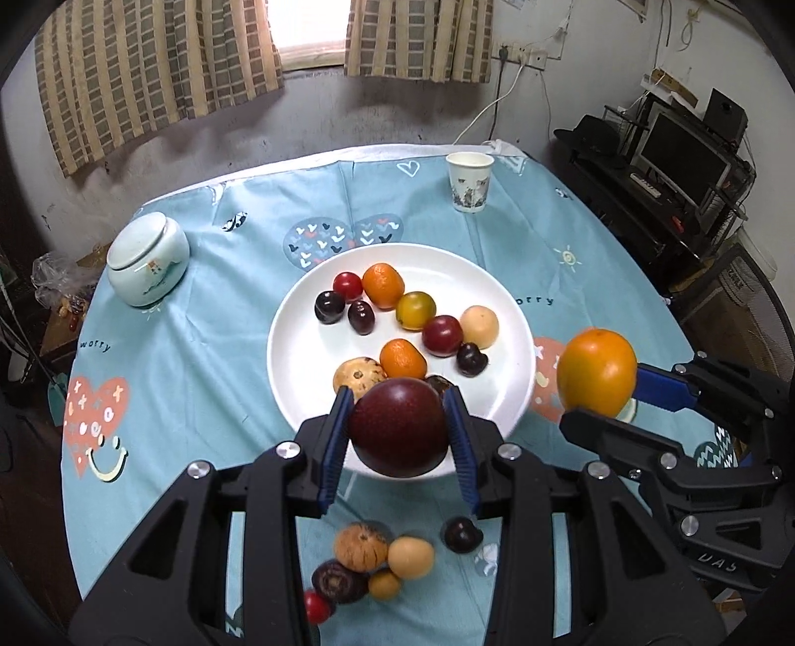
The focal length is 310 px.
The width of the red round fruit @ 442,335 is 3.8 cm.
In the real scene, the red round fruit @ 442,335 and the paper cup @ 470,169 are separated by 25.8 cm, point to point.
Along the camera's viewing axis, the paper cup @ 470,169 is 38.7 cm out.
